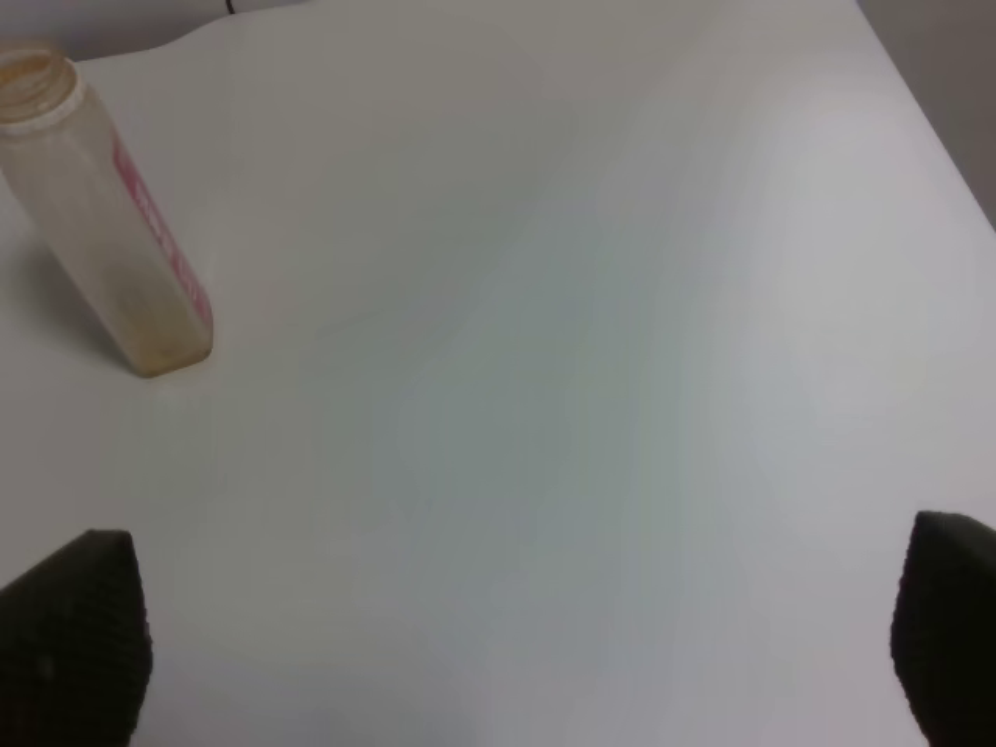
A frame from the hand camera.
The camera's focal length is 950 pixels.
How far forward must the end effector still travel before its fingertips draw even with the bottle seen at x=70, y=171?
24.7 centimetres.
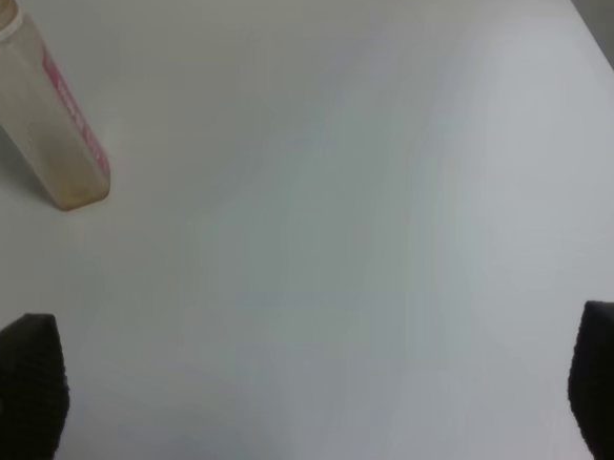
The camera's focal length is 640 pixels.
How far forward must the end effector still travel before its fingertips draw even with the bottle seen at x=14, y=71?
24.7 centimetres.
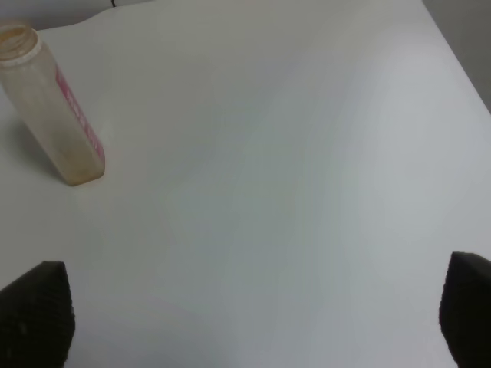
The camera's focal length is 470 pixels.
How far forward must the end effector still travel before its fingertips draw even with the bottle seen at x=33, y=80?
24.6 centimetres.
